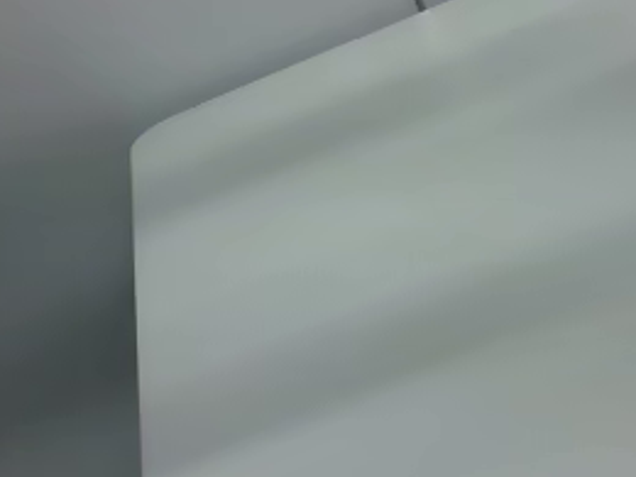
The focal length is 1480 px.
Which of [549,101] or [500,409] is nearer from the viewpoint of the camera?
[500,409]

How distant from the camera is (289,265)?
659 mm

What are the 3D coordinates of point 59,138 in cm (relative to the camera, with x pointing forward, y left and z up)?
(88.7, 15.3, 6.0)

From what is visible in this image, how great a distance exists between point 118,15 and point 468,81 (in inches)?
8.69

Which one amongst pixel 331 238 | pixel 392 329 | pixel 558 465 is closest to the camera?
pixel 558 465

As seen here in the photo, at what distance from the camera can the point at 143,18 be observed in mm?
862

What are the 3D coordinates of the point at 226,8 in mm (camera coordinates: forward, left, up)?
(866, 54, 135)

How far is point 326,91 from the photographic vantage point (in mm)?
826

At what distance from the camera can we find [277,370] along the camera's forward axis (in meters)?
0.58

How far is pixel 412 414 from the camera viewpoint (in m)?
0.52

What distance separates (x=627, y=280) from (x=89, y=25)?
425mm

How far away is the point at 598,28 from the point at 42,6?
0.32m

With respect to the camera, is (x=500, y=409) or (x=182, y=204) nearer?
(x=500, y=409)

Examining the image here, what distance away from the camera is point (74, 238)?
0.92 m

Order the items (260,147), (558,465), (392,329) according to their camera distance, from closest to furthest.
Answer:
(558,465)
(392,329)
(260,147)

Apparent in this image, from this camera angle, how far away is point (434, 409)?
1.694 ft

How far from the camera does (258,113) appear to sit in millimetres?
839

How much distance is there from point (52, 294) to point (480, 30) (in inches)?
12.55

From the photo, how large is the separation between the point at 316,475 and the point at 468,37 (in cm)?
37.5

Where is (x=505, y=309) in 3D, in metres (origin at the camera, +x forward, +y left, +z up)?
(0.557, -0.071, -0.027)

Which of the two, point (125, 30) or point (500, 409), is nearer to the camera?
point (500, 409)

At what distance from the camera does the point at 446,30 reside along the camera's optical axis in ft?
2.76

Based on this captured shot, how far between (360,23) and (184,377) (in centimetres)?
34.2
